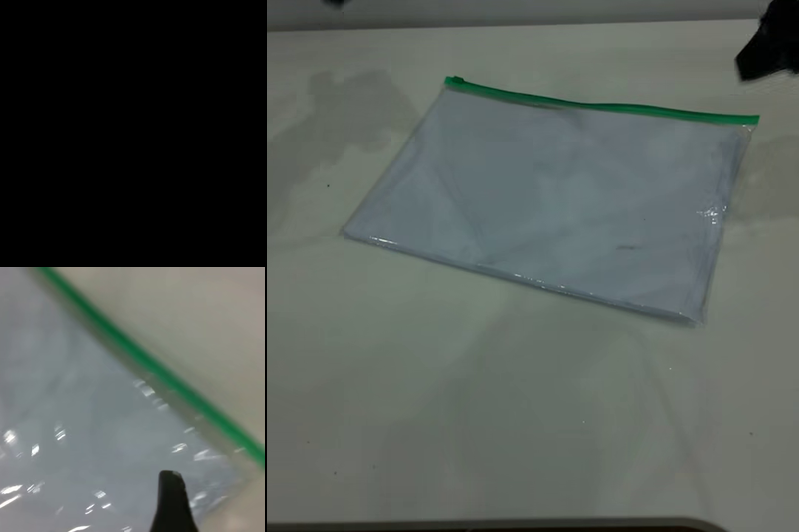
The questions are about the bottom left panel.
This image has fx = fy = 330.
What's the depth of the bag at <49, 405> in this frame?
1: 27.1 cm 2: 17.4 cm
1
What's the depth of the surface at <9, 502> in this frame?
1: 25.4 cm 2: 15.1 cm 3: 5.3 cm 4: 8.9 cm
1
What's the depth of the surface at <250, 504> in this frame?
1: 22.6 cm 2: 15.3 cm
1
What's the depth of the surface at <89, 455> in this frame?
1: 12.8 cm 2: 25.3 cm
2
What's the depth of the surface at <26, 292> in this frame?
1: 30.9 cm 2: 75.1 cm 3: 48.1 cm 4: 19.8 cm
1
What's the depth of the surface at <81, 341> in this frame?
1: 28.2 cm 2: 15.7 cm 3: 8.8 cm 4: 4.9 cm
1
What distance is the surface at <43, 481> from the camera at?
1: 25.4 cm 2: 18.1 cm
1
Could you check if the surface at <249, 314> is closer to the camera than 60 cm?
1: No 2: Yes
2
